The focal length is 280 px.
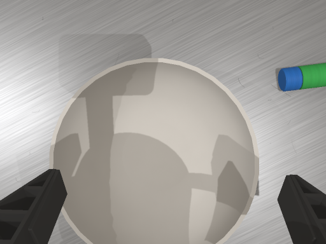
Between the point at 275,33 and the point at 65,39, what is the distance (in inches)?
7.20

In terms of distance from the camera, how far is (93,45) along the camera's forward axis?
24.3 centimetres

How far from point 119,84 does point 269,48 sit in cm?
13.0

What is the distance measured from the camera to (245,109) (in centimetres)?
23.5

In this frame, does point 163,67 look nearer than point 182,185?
Yes

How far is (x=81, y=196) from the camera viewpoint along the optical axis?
0.713 feet

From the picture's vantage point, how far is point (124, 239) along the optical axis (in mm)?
213

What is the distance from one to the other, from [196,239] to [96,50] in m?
0.176

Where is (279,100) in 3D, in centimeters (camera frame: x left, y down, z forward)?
(-9.9, -1.9, 23.3)

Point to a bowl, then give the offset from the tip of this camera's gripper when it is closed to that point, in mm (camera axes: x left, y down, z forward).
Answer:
(155,156), offset (10, 1, 109)

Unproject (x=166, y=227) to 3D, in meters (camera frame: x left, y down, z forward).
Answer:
(-0.003, 0.085, 0.222)

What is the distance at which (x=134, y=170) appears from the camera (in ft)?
0.774

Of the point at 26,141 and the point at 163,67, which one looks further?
the point at 26,141

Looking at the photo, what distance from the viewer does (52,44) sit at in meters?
0.246

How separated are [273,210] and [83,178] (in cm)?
16.0

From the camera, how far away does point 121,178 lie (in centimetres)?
23.6

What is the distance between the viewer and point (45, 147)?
9.64 inches
